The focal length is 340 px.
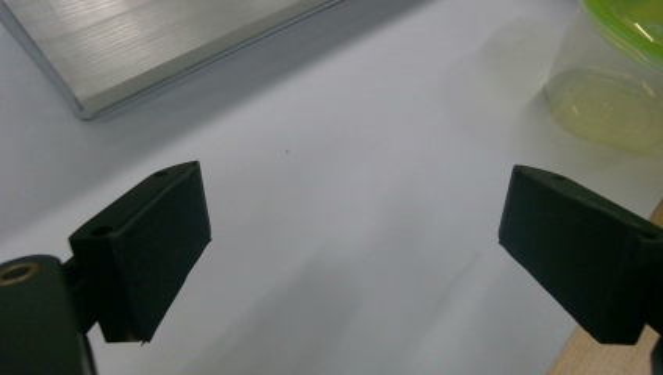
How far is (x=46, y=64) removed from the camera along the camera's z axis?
0.632 feet

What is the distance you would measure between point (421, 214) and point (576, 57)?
0.132m

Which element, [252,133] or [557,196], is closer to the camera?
[557,196]

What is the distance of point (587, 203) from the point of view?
0.072 meters

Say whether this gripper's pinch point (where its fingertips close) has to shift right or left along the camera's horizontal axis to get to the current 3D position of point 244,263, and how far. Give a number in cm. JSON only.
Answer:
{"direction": "left", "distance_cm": 4.7}

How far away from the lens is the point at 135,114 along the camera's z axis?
7.58 inches

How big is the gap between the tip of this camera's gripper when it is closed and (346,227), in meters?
0.049

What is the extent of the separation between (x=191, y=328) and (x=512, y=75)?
0.781 feet

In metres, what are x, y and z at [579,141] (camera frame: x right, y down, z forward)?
(0.144, -0.027, 0.195)

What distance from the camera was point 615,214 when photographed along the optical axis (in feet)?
0.220

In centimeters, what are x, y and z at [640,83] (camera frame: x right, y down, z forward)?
(15.2, -5.1, 16.6)

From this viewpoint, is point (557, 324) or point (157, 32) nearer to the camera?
point (557, 324)

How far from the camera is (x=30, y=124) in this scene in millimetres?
186

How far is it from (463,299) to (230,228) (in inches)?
4.15

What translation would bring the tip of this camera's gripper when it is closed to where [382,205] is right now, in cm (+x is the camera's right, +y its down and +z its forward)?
(1.5, 0.7, 5.3)

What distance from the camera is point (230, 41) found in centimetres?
21.8

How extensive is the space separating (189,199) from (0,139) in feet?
0.552

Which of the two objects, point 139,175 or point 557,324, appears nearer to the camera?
point 557,324

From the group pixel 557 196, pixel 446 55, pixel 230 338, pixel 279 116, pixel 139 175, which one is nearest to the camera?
pixel 557 196

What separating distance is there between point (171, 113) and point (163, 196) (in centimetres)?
13.7

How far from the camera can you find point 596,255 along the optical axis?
0.226 feet

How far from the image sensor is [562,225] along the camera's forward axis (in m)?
0.077

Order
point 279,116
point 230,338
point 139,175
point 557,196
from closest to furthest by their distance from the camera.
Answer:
1. point 557,196
2. point 230,338
3. point 139,175
4. point 279,116

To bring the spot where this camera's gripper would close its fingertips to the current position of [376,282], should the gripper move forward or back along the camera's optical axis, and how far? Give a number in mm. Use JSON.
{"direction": "forward", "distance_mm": 31}

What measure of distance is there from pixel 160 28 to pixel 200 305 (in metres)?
0.179

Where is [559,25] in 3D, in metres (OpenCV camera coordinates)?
(0.178, -0.127, 0.264)

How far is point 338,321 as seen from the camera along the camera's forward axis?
13.3cm
